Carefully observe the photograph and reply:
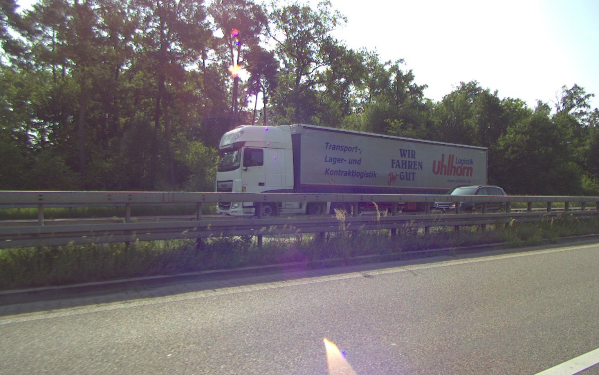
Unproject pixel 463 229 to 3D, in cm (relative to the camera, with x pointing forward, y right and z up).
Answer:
(1092, 455, -113)

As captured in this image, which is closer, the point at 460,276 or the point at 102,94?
the point at 460,276

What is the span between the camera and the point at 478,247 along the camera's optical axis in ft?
33.7

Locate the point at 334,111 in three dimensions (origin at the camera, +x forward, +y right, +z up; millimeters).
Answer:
(41105, 3713, 7770)

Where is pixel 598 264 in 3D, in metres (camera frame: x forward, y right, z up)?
(8.22, 6.16, -1.52)

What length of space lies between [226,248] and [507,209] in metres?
9.70

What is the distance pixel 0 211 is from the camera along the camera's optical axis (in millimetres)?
15879

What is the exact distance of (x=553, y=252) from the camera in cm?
946

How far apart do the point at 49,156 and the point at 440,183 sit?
2804cm

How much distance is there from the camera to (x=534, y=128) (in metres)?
57.9

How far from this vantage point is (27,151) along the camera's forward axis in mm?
35047

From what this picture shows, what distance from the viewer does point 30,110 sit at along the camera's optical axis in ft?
127

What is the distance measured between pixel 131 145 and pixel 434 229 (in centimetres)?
2795

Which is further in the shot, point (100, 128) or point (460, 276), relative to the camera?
point (100, 128)

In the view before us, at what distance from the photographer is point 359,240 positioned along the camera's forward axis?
340 inches

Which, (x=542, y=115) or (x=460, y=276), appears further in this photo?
(x=542, y=115)

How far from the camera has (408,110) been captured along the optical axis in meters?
53.9

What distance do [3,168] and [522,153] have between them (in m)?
61.9

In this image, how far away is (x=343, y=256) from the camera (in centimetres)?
786

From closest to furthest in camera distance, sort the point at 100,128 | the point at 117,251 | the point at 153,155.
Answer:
1. the point at 117,251
2. the point at 153,155
3. the point at 100,128

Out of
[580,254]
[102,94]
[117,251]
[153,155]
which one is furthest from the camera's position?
[102,94]

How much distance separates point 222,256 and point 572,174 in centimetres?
7611

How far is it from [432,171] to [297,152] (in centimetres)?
867
